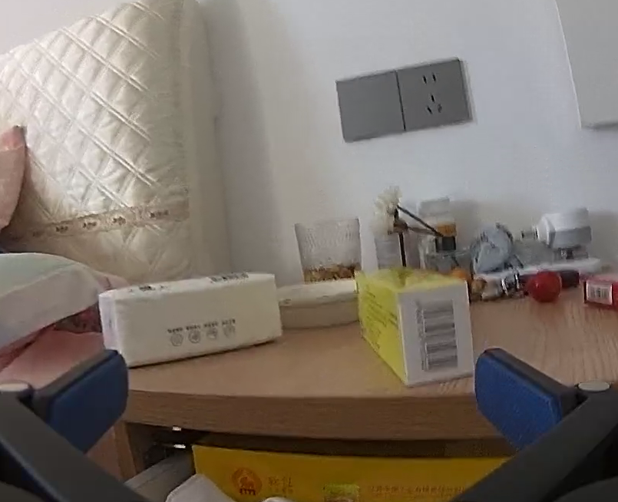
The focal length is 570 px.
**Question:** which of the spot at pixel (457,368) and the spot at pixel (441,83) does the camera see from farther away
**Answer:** The spot at pixel (441,83)

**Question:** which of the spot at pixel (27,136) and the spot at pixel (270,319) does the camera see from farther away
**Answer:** The spot at pixel (27,136)

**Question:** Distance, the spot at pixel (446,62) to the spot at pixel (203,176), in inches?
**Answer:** About 14.4 in

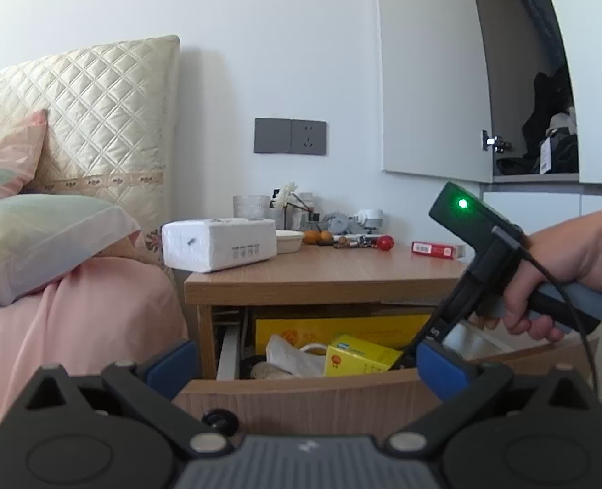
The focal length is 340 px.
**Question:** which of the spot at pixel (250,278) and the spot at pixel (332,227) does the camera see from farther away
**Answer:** The spot at pixel (332,227)

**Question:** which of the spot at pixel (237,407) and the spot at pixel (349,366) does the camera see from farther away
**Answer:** The spot at pixel (349,366)

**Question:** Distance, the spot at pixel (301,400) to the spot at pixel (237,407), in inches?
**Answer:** About 1.6 in

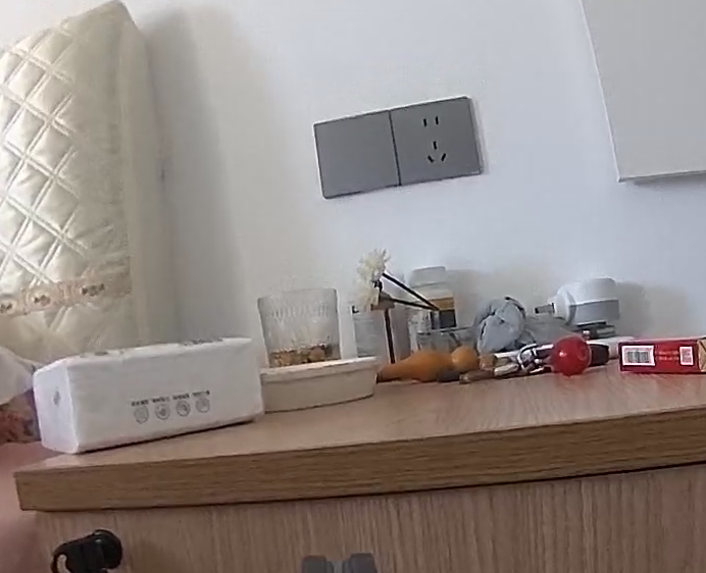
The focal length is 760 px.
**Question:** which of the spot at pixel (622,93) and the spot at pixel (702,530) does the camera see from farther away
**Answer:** The spot at pixel (622,93)

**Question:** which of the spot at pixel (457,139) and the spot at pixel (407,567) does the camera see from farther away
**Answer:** The spot at pixel (457,139)

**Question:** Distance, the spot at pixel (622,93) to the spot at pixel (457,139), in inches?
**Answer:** About 7.3 in

